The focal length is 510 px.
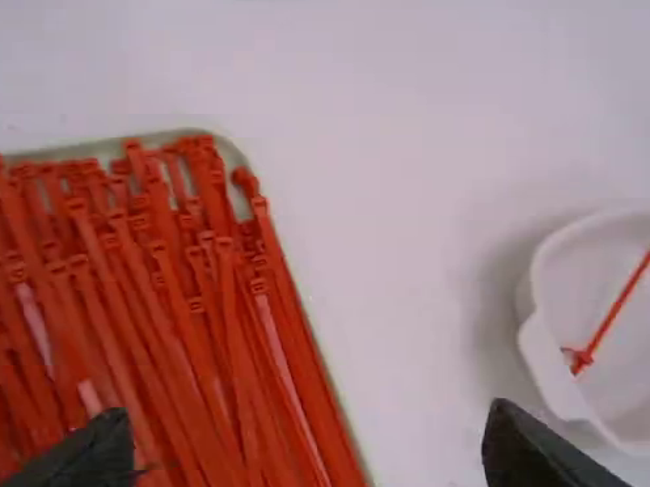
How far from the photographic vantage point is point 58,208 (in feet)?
0.803

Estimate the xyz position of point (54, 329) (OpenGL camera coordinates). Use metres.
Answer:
(-0.119, -0.038, -0.219)

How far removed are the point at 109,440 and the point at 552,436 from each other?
0.070 meters

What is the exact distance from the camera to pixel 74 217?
241 mm

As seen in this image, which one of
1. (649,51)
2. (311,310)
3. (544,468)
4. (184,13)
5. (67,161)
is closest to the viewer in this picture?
(544,468)

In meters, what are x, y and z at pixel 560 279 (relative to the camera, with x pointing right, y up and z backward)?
(0.168, -0.026, -0.370)

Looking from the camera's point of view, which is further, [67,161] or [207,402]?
[67,161]

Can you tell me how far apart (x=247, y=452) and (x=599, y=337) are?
0.859 ft

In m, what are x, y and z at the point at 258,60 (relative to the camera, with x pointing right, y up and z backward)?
(-0.045, 0.123, -0.342)

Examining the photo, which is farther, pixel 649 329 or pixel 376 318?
pixel 649 329

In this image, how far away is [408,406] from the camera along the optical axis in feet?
0.963

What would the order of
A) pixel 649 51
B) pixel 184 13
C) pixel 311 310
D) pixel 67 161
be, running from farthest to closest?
pixel 649 51 → pixel 184 13 → pixel 311 310 → pixel 67 161

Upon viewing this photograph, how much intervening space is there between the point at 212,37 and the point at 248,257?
0.160 metres

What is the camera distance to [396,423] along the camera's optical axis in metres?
0.287

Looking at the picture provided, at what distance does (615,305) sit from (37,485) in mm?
405

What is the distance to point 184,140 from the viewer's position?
0.285 m

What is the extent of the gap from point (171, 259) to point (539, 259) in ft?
0.718

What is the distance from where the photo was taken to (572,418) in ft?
0.923

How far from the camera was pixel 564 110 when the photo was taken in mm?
452

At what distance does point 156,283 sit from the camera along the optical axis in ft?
0.799

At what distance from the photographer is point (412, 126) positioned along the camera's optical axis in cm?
37.5

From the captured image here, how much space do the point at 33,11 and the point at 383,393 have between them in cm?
30.1

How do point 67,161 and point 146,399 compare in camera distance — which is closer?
point 146,399
